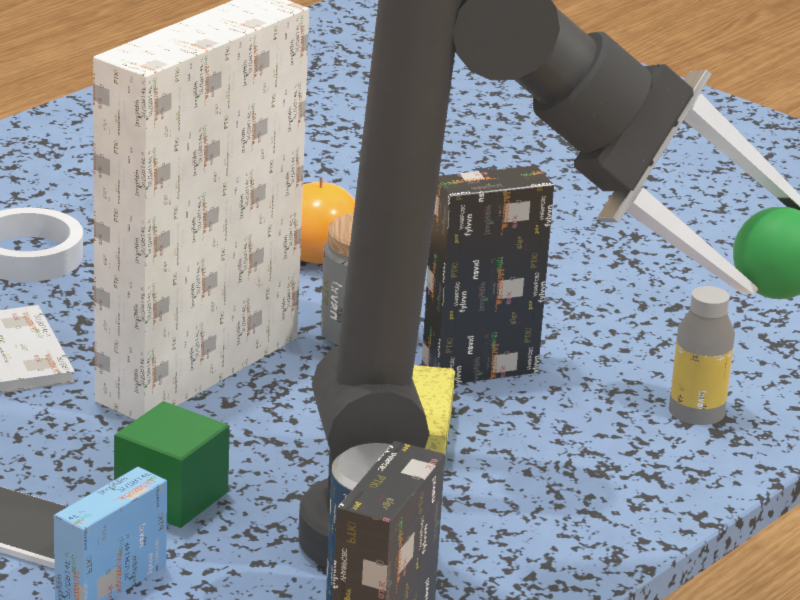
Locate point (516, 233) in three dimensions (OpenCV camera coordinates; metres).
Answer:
(0.094, -0.053, 2.091)

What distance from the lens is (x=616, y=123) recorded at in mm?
1768

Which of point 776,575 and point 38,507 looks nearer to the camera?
point 38,507

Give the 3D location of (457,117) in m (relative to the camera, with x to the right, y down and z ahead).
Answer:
(0.058, -0.184, 2.619)

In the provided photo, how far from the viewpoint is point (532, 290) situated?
6.963ft

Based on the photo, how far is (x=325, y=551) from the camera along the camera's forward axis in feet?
6.17

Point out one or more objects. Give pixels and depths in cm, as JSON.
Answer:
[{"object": "box", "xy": [197, 201], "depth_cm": 201.9}]

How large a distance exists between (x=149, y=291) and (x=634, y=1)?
304.3cm

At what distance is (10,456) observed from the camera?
6.581 feet

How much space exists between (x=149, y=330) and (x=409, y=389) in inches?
10.80

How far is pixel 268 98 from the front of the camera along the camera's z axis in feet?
6.73

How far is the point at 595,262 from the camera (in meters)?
2.35

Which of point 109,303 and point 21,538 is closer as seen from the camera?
point 21,538

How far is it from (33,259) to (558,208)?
1.663 feet

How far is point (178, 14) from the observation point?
4.75m

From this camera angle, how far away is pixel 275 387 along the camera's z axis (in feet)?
6.96

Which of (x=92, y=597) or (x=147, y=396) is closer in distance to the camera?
(x=92, y=597)

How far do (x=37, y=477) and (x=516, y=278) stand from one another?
421mm
